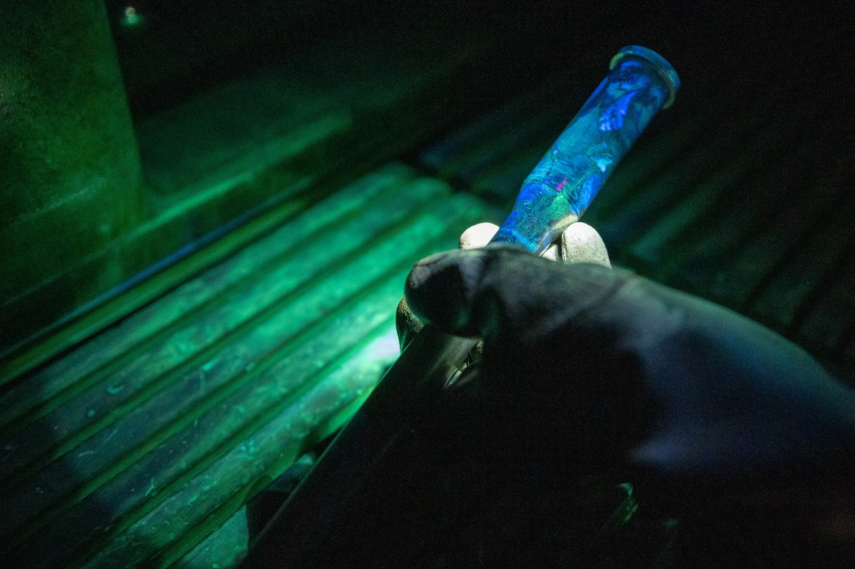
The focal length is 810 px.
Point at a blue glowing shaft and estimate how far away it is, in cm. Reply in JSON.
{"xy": [590, 148], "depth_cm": 37.5}
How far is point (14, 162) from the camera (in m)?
0.375
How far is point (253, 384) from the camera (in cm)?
40.4
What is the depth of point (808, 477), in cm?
24.7
